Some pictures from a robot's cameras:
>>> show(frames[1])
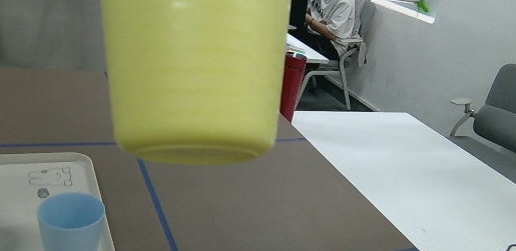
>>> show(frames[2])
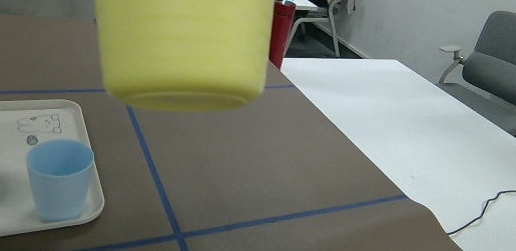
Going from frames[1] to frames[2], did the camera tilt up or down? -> down
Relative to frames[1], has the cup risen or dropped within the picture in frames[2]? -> risen
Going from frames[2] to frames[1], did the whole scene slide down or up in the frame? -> down
